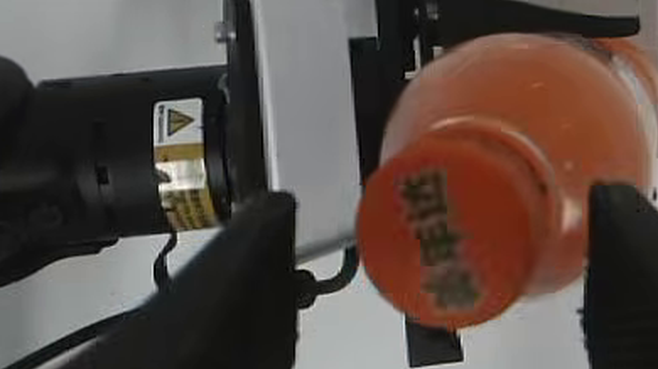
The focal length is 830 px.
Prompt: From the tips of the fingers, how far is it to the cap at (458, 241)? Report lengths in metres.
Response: roughly 0.002 m

